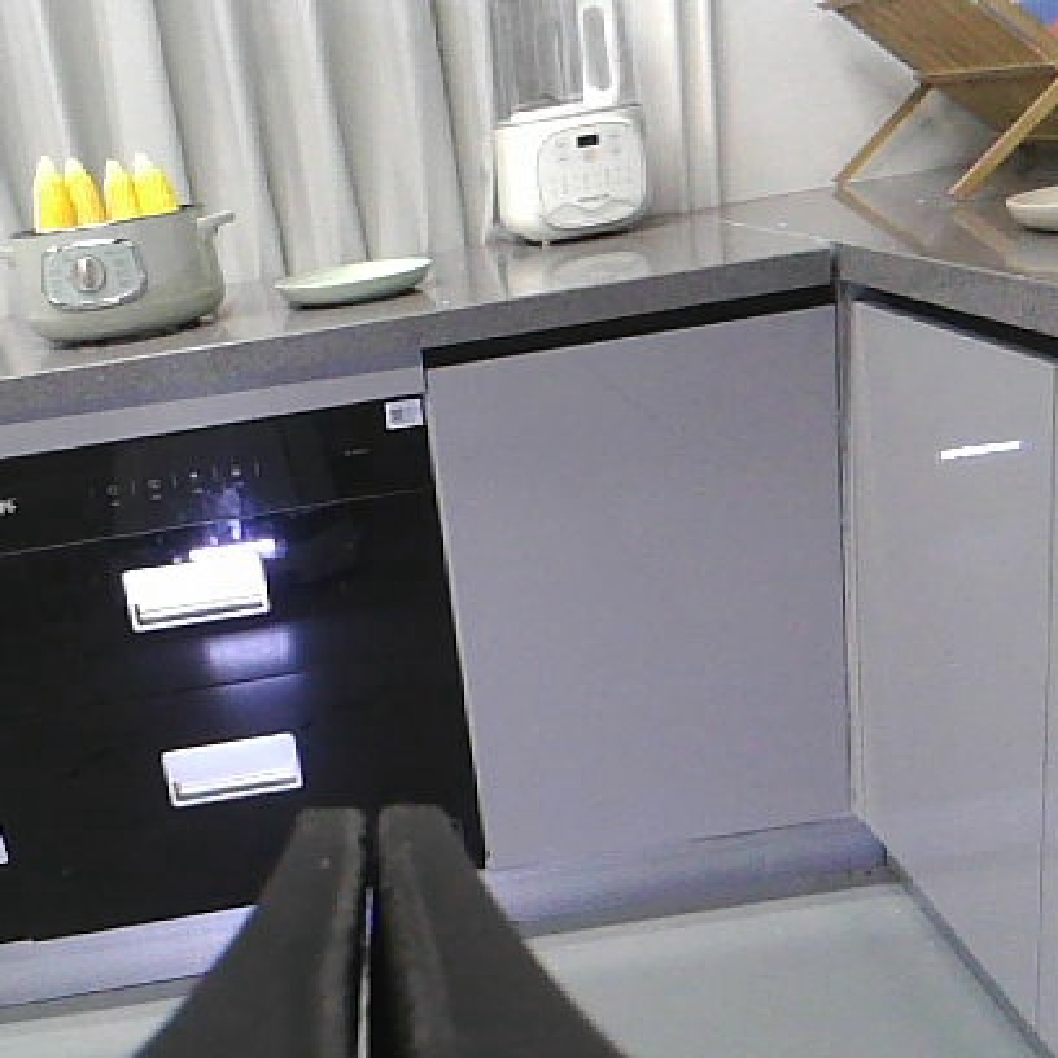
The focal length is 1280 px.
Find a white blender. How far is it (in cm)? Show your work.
Location: (571, 180)
Edges: (495, 123), (640, 115)
Span in the image = sqrt((640 - 495)^2 + (123 - 115)^2) = 145 px
Physical span: about 20.1 cm
Distance from the camera = focal length * physical span / span in the image = 1280 * 20.1 / 145 = 177.4 cm
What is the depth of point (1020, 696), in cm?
115.7
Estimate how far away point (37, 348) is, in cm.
160.0
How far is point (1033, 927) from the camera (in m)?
1.199
